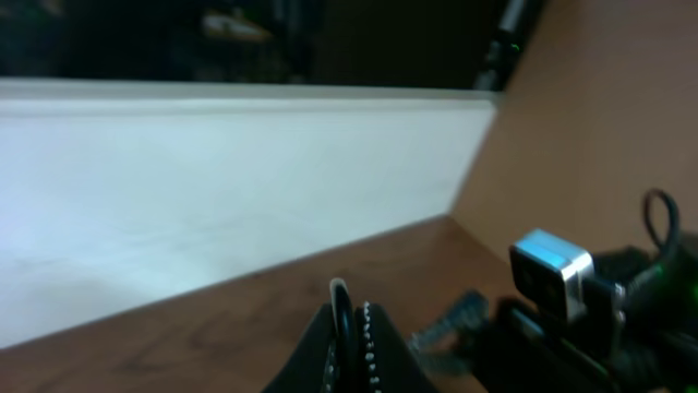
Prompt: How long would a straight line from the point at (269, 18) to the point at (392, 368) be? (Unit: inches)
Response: Close to 23.1in.

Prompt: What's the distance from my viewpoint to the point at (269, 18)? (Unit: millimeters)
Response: Estimated at 545mm.

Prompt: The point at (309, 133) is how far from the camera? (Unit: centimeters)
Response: It's about 62.4cm away.

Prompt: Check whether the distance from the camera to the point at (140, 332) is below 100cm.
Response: Yes

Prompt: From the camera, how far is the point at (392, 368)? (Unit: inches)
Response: Roughly 2.4in.

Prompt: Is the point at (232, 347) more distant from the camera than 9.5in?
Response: Yes

